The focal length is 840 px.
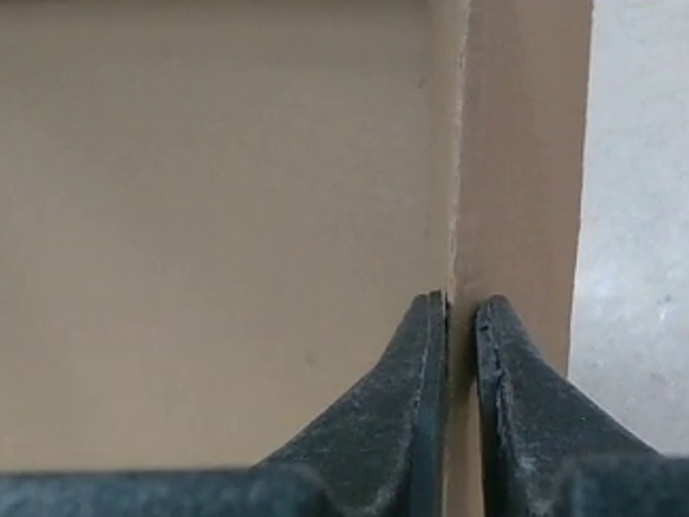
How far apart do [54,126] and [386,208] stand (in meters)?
0.12

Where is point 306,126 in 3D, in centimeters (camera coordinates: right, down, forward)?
(-1.0, -3.6, 22.8)

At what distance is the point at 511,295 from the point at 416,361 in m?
0.05

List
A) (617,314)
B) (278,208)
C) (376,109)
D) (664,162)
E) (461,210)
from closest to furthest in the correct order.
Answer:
1. (461,210)
2. (376,109)
3. (278,208)
4. (617,314)
5. (664,162)

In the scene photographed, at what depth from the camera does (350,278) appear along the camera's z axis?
22.5 centimetres

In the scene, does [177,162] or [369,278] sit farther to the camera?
[177,162]

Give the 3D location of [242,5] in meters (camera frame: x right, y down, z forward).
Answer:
(-0.028, -0.070, 0.233)

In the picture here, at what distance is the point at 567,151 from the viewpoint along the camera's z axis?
172 mm

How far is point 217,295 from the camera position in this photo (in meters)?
0.25

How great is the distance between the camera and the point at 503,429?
0.284 feet

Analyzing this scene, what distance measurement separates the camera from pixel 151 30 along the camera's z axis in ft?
0.82

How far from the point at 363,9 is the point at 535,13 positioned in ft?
0.20

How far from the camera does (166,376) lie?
25.9cm

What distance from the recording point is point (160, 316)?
26.0 cm

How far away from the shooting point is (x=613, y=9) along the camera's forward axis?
1.138ft

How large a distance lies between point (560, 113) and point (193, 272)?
0.414 ft

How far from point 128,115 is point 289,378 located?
94 millimetres

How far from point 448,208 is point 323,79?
0.278 ft

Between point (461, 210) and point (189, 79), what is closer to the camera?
point (461, 210)

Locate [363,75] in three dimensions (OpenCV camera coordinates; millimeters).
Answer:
(5, -47, 215)

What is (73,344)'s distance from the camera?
28.0 cm

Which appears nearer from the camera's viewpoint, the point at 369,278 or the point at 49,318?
the point at 369,278

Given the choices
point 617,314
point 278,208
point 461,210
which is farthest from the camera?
point 617,314
